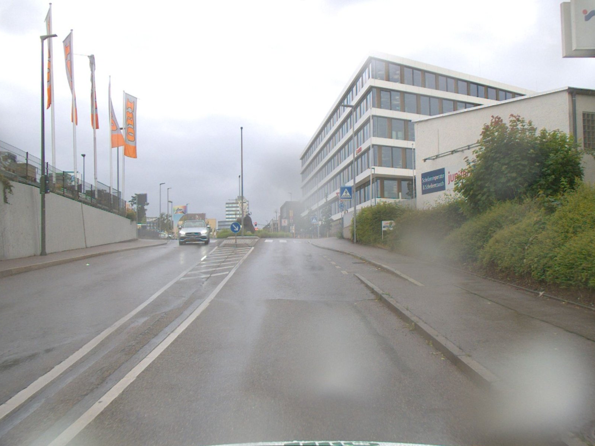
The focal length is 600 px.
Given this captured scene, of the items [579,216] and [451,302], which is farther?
[579,216]

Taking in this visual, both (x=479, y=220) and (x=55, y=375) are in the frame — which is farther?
(x=479, y=220)

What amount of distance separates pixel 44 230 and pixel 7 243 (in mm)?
2784

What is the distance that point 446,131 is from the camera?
27797 millimetres

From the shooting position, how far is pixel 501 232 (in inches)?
569

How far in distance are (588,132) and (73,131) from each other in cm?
2405

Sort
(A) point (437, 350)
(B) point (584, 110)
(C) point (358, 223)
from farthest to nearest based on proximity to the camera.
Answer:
(C) point (358, 223) → (B) point (584, 110) → (A) point (437, 350)

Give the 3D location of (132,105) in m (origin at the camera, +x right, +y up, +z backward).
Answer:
(-12.03, 8.21, -43.86)

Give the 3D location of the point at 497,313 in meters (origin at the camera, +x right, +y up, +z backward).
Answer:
(2.95, -1.28, -8.87)

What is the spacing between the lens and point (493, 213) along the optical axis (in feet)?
54.2

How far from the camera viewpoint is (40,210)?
23369 millimetres

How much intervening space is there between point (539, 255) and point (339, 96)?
2602 centimetres

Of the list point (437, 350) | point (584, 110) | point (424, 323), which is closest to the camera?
point (437, 350)

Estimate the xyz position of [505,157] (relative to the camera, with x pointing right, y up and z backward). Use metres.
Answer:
(6.18, 1.86, -17.81)

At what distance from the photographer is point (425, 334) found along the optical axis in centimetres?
811

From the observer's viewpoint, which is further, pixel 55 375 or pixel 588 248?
pixel 588 248

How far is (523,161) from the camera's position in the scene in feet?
57.1

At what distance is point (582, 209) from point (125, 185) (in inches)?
1420

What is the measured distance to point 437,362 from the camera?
6.63 m

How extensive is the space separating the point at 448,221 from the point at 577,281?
11.2 metres

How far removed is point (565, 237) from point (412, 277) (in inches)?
160

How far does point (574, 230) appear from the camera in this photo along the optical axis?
11058 millimetres

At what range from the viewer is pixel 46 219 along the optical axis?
75.2 feet
